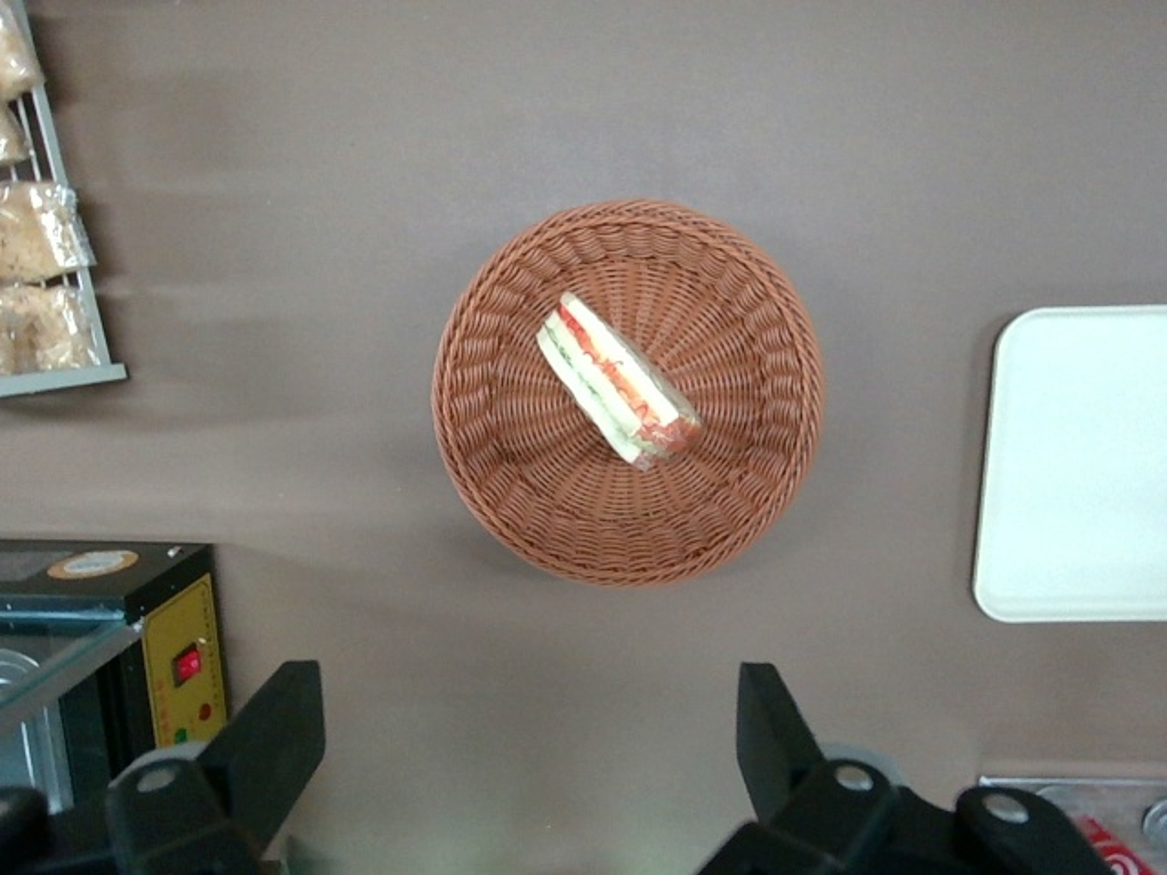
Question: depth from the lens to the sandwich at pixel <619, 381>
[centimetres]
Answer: About 48.2 centimetres

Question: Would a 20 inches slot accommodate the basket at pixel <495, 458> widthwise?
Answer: Yes

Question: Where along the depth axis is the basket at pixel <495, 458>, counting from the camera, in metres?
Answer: About 0.579 metres

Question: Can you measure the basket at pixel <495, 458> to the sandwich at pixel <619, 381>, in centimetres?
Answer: About 14.8 centimetres

